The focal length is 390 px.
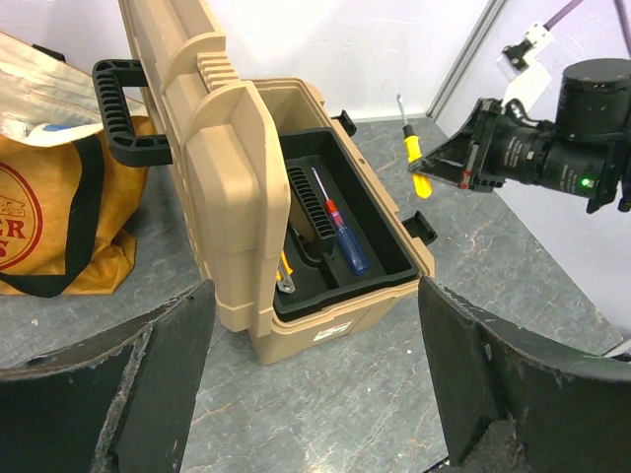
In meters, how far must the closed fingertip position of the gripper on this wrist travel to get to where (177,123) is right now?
0.16

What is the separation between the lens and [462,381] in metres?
0.10

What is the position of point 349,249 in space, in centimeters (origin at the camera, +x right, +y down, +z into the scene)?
(3.9, 1.7, 53.6)

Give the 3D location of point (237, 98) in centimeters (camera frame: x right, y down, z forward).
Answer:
(-4.9, -8.1, 22.2)

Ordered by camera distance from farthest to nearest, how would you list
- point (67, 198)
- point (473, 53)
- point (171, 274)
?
point (473, 53) → point (171, 274) → point (67, 198)

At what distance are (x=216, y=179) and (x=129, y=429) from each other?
0.15 m

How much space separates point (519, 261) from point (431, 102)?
1.723 feet

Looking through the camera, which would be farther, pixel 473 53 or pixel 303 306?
pixel 473 53

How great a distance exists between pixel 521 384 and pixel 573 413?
0.01m

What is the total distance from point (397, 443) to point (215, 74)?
1.686ft

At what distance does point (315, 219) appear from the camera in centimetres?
50.3

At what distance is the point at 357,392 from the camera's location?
0.56 m

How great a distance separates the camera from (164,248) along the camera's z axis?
616 mm

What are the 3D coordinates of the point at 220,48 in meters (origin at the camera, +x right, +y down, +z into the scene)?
(-0.066, -0.123, 0.250)

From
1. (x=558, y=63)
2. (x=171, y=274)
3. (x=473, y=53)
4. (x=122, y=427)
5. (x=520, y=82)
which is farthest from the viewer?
(x=473, y=53)

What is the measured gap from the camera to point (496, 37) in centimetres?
91.4

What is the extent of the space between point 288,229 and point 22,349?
0.37 meters

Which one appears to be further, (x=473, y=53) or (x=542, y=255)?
(x=473, y=53)

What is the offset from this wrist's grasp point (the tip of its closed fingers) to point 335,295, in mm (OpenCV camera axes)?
(18, 46, 294)

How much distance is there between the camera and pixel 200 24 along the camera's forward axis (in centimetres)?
26.1

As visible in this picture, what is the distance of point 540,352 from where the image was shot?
78 mm

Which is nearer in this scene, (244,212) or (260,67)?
(244,212)

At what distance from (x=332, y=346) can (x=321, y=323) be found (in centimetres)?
18.7

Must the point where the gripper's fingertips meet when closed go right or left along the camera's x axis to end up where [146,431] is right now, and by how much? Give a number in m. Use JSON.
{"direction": "left", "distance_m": 0.039}

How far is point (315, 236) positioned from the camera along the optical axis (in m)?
0.49

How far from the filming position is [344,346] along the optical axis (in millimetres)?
598

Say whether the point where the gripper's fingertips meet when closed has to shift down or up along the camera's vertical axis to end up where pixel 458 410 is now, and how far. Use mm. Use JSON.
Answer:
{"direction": "down", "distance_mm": 28}
